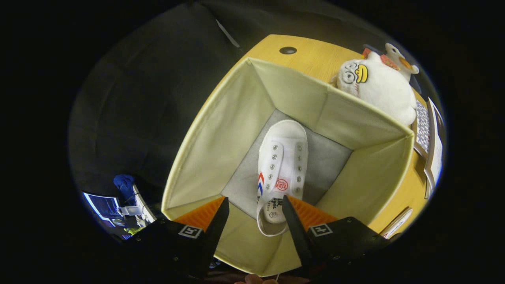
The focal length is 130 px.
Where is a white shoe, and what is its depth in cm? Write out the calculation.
Location: (285, 146)
Edges: (258, 176), (304, 179)
Span in the image = √((304 - 258)² + (179 - 176)²) = 46 px
Real span ≈ 6.6 cm
Distance = focal length × real span / span in the image = 130 × 6.6 / 46 = 18.7 cm
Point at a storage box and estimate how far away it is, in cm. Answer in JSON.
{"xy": [262, 87], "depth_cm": 17.8}
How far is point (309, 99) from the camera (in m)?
0.135
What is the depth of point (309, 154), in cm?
23.5
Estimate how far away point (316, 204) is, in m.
0.217
